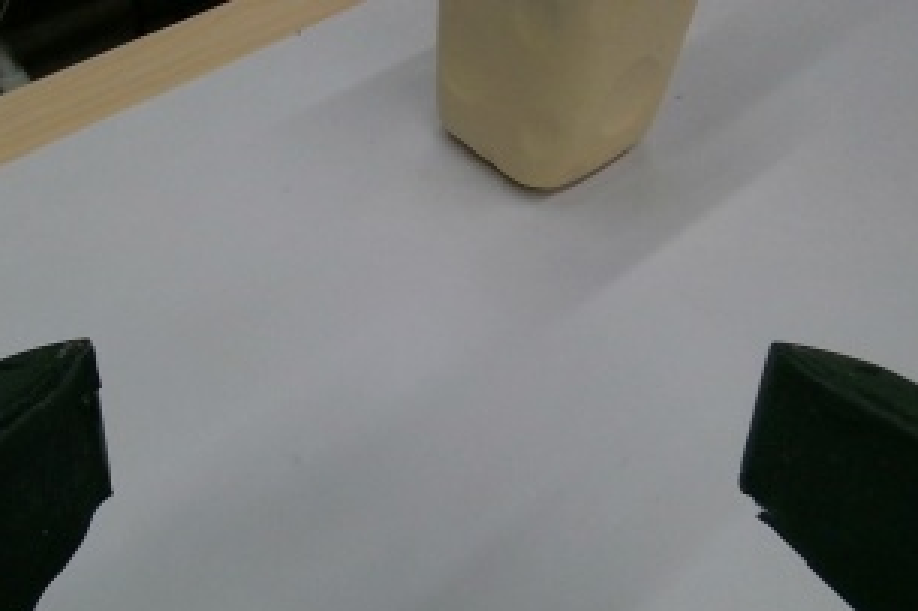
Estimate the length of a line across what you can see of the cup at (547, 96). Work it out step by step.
Physical size ≈ 9.8 cm
Edge pixels: (437, 96), (663, 96)
Apparent size = 663 - 437 = 226 px
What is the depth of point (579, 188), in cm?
29.8
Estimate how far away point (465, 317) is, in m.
0.259
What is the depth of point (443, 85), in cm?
29.6
